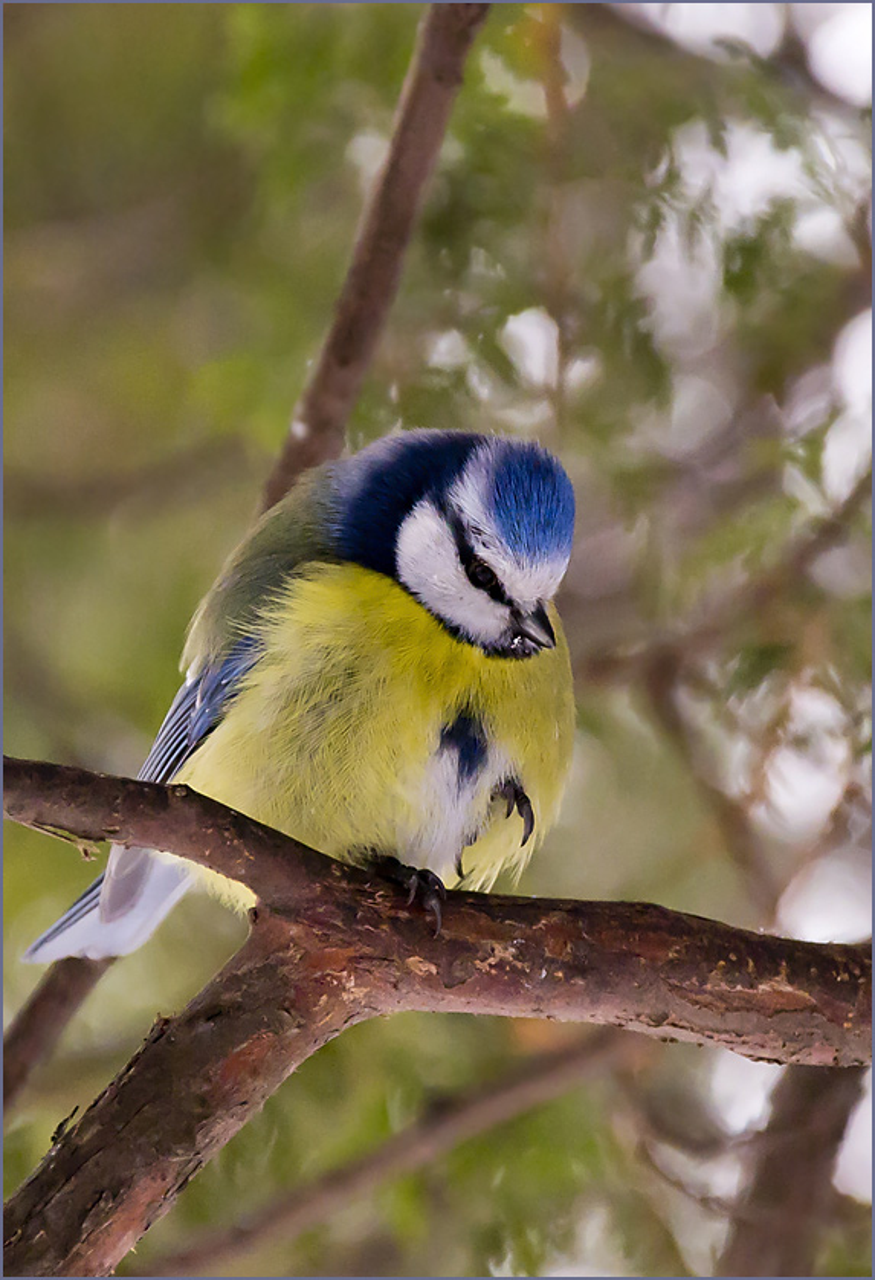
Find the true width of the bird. 2.4 in
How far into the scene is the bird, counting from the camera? 10.8 in
